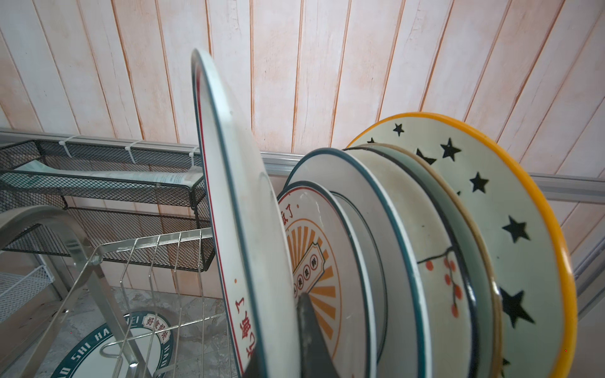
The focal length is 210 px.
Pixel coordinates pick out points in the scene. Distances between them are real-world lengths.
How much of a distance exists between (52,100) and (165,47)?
0.24 metres

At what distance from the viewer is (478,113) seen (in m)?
0.35

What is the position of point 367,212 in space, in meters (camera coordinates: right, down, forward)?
(0.043, 0.013, 0.118)

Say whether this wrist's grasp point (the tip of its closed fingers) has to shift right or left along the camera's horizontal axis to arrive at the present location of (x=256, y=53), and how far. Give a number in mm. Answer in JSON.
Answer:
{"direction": "left", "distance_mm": 55}

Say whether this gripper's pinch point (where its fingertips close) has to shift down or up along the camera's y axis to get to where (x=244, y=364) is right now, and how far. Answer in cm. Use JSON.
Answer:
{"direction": "down", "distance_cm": 6.0}

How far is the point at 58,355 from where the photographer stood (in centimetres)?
43.5

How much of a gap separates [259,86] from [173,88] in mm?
149

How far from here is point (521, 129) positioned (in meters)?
0.36

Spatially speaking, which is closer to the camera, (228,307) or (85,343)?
(228,307)

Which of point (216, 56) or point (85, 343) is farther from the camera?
point (85, 343)

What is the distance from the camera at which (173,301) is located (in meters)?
0.55

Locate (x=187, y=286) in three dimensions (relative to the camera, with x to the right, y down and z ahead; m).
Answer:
(-0.274, 0.249, 0.567)

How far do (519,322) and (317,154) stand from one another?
0.14 metres

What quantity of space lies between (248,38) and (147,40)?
0.16 m

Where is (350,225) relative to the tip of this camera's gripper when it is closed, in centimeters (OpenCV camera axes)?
(3.4, -3.0, 2.6)

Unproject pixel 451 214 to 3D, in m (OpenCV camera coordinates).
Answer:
(0.085, 0.014, 0.111)

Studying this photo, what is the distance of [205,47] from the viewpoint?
33.7cm

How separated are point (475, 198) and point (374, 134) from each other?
0.10 m

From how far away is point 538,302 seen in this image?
10.4cm

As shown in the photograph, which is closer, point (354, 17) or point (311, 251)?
point (311, 251)

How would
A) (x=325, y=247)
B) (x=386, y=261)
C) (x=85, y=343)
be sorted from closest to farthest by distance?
(x=386, y=261) < (x=325, y=247) < (x=85, y=343)

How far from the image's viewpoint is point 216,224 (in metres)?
0.16

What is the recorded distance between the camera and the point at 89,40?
34.2 centimetres

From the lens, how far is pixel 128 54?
1.139ft

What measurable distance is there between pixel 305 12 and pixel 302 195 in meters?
0.28

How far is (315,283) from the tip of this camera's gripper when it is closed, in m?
0.07

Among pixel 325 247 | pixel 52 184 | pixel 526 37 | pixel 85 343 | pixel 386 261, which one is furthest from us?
pixel 85 343
